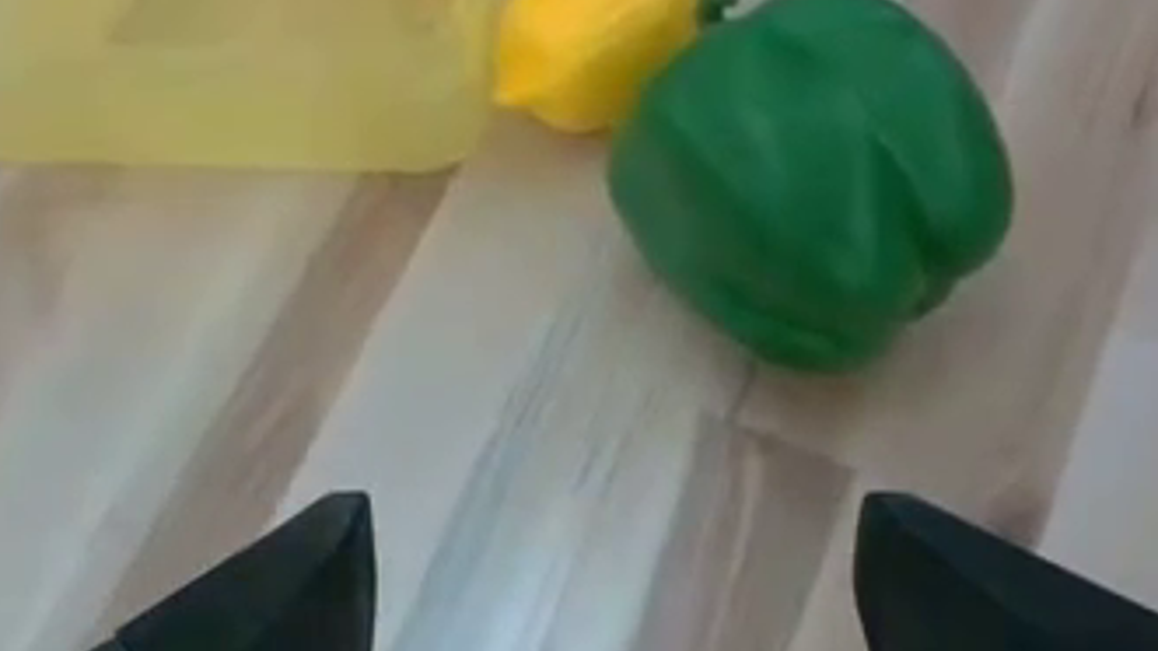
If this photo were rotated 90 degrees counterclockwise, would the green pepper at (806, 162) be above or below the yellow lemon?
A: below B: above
B
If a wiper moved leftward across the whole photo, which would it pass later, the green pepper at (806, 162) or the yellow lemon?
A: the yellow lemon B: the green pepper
A
